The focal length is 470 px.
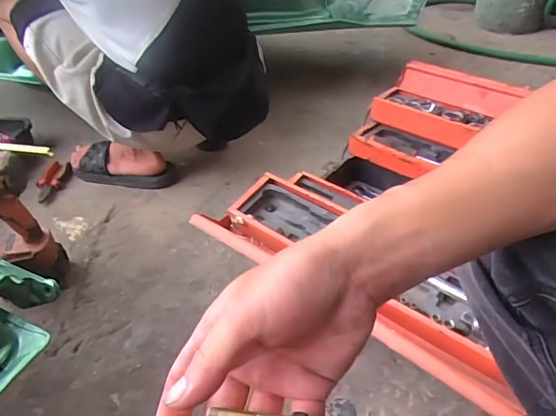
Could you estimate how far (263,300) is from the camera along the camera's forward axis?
23.7cm

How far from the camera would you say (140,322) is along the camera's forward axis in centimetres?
77.5

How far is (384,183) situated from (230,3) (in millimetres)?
482

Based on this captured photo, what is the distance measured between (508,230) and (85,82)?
81.6cm

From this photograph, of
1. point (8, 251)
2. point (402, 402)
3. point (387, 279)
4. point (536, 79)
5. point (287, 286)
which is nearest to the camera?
point (287, 286)

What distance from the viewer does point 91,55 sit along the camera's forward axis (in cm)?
86.0

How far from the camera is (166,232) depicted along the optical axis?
3.105ft

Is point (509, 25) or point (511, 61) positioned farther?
point (509, 25)

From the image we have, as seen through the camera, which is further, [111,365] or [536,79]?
[536,79]

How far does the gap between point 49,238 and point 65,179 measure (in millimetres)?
319

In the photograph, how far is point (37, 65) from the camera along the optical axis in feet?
3.00

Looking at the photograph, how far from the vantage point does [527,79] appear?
1600mm

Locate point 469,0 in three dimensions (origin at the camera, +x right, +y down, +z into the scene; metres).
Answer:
(0.881, -0.956, 2.141)

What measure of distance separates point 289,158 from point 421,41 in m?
0.82

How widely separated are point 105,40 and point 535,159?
0.80 metres

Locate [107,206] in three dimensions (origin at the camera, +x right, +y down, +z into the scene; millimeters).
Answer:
(-367, -4, 1003)

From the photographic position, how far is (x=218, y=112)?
0.92 meters

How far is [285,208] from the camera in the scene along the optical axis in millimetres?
747

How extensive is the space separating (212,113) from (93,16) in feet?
0.88

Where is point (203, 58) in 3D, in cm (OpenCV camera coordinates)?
(-13.6, -27.1, 84.6)

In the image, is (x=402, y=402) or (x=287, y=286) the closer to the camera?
(x=287, y=286)

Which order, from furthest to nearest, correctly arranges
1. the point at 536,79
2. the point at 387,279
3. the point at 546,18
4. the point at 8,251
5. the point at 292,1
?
the point at 546,18
the point at 536,79
the point at 292,1
the point at 8,251
the point at 387,279

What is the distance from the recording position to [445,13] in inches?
80.05
